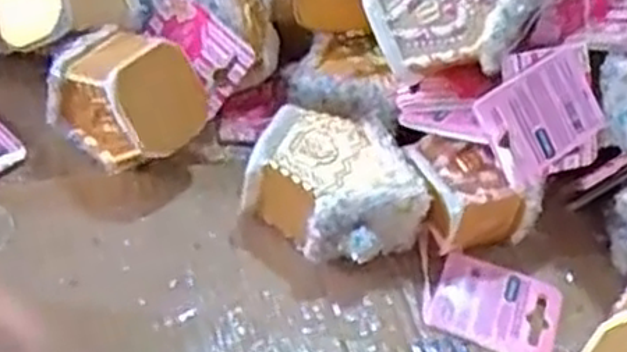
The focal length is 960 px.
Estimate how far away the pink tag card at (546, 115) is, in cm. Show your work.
Edges: (475, 117), (588, 56)
Actual size ≈ 6.2 cm
Size in pixels = √((588 - 475)² + (117 - 56)²) = 128 px
Distance from the camera = focal length × actual size / size in pixels = 960 × 6.2 / 128 = 46.5 cm
